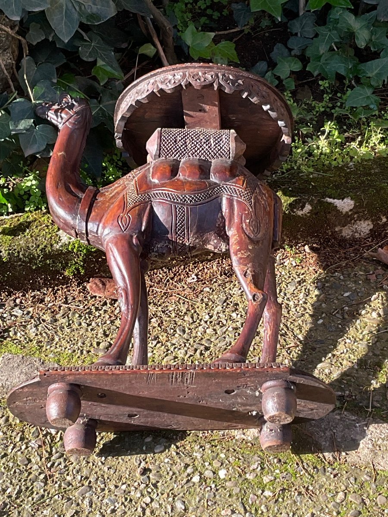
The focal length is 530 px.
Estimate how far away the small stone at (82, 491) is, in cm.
183.6
